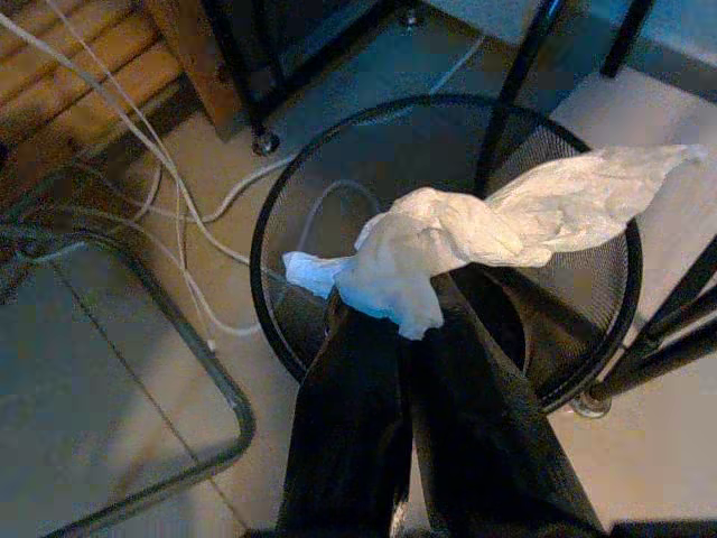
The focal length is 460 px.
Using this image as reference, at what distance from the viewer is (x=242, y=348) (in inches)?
22.84

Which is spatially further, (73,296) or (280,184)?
(73,296)

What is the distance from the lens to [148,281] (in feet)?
2.127

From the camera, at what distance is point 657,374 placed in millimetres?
366

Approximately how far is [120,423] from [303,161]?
449 millimetres

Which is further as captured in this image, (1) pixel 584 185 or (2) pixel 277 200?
(2) pixel 277 200

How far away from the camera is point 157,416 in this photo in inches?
22.15

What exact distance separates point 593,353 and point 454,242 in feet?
0.854

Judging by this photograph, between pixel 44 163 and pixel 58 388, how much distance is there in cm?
30.7

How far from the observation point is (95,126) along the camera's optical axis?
615mm

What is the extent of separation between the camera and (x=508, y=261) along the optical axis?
0.275 feet

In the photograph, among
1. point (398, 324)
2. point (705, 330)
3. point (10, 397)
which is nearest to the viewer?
point (398, 324)

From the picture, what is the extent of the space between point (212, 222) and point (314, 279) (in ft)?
2.024

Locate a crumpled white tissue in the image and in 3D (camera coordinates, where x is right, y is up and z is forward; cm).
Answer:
[471,235], at (2.0, 0.5, 8.0)

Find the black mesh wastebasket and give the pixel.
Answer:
[281, 214]

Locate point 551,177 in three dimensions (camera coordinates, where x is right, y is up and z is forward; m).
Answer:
(0.039, 0.017, 0.090)

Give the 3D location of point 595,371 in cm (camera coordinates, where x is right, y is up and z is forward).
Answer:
(14.7, -6.6, 27.7)

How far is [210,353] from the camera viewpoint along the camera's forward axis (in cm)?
58.4

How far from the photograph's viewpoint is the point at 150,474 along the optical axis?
0.534 m
